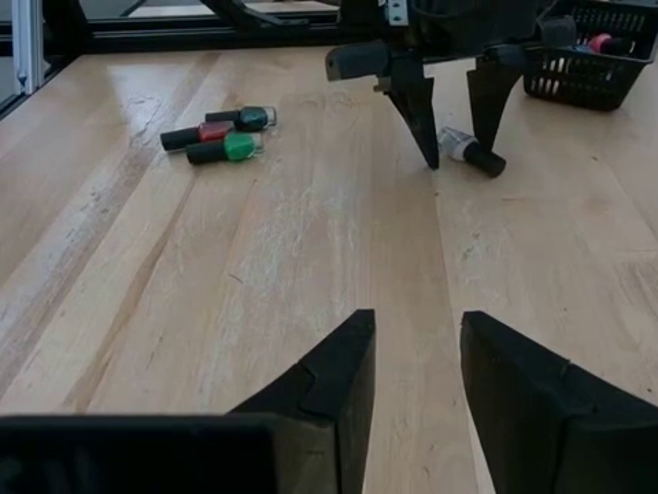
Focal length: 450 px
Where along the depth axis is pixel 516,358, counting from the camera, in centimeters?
It's about 7.3 cm away.
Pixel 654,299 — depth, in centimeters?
23.4 cm or so.
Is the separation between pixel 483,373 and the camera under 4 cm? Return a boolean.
false
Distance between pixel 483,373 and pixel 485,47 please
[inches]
approx 11.1 in
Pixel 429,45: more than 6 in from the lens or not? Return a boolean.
true
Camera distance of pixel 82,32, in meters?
Close to 0.576 m.
